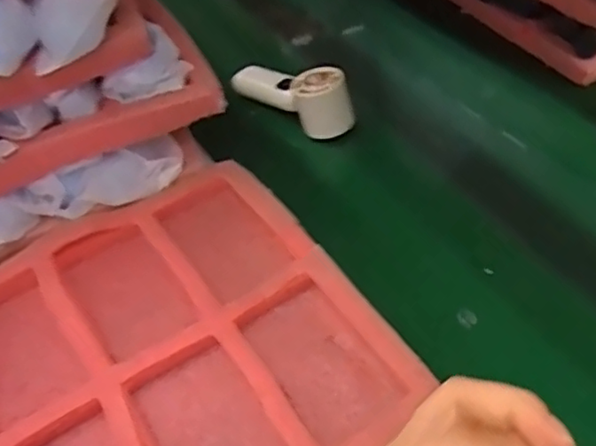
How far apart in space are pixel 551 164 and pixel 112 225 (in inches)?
19.50

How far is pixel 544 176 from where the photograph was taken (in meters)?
0.746

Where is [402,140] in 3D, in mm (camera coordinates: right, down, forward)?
(119, -93, 719)

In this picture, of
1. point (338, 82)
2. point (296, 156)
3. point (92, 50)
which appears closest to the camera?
point (92, 50)

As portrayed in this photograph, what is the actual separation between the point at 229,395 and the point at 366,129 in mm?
348

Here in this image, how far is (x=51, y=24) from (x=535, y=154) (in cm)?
52.3

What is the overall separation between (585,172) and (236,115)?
42.3 cm

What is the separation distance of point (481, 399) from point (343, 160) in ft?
1.642

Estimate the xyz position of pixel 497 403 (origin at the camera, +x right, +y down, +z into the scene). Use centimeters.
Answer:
(7.4, 6.7, 23.1)

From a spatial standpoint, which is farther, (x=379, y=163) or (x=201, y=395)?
(x=379, y=163)

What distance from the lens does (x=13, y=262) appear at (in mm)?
587

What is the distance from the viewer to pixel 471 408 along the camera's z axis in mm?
233

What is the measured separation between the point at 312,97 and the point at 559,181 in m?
0.319

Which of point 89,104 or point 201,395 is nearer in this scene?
point 201,395

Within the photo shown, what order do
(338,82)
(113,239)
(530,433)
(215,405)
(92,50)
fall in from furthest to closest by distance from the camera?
1. (338,82)
2. (113,239)
3. (92,50)
4. (215,405)
5. (530,433)

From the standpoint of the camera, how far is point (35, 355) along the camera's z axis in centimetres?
55.2

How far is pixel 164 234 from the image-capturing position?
0.606m

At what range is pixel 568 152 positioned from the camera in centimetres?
74.2

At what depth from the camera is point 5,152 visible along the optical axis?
549 mm

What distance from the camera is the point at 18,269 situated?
1.917 ft

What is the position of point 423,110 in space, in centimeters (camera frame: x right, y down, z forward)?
(14.2, -12.6, 71.2)

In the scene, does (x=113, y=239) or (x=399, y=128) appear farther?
(x=399, y=128)

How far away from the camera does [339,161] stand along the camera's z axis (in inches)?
28.22
